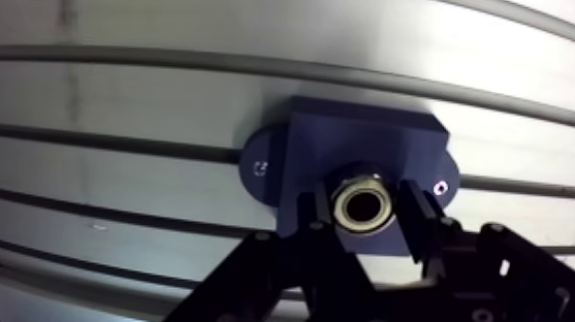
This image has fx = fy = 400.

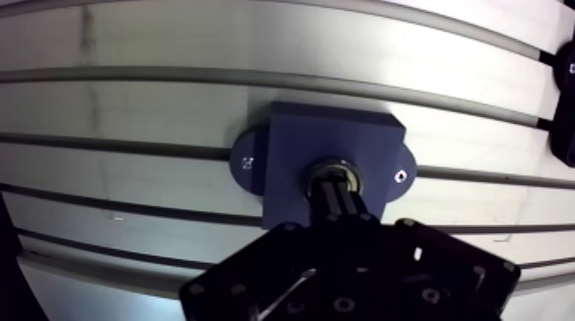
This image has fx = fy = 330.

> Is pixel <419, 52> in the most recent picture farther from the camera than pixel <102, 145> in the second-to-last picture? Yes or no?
no
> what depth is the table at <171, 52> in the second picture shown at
17.6cm
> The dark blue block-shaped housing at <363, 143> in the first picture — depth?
17.8cm
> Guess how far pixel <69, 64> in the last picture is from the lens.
17.7cm
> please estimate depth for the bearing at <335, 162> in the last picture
17.7cm
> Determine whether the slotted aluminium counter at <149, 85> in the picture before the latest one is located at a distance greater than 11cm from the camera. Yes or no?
yes
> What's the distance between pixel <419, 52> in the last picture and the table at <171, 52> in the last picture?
14.5cm
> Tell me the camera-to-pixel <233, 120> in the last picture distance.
19.6cm
